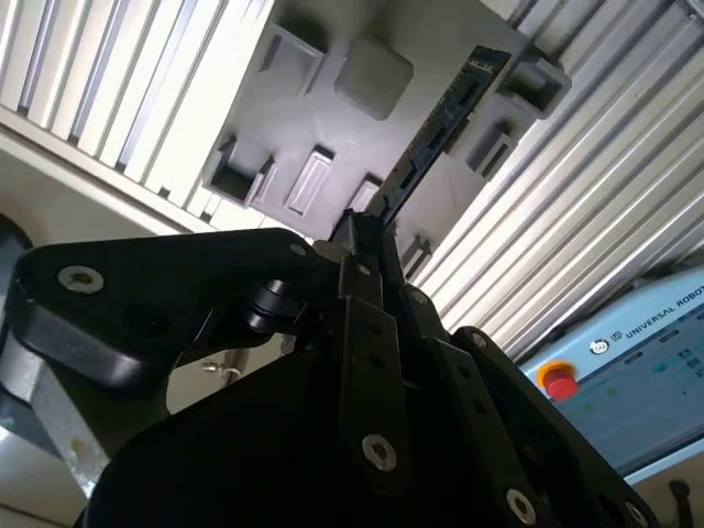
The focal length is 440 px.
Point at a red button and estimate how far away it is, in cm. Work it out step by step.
Pixel: (561, 384)
Edges: (553, 370), (567, 398)
Apparent size = √((567 - 553)² + (398 - 370)²) = 31 px
Physical size ≈ 2.9 cm
Depth = focal length · physical size / apparent size = 440 · 2.9 / 31 = 41.2 cm
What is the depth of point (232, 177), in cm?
34.7
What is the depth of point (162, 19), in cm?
31.0
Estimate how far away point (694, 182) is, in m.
0.357
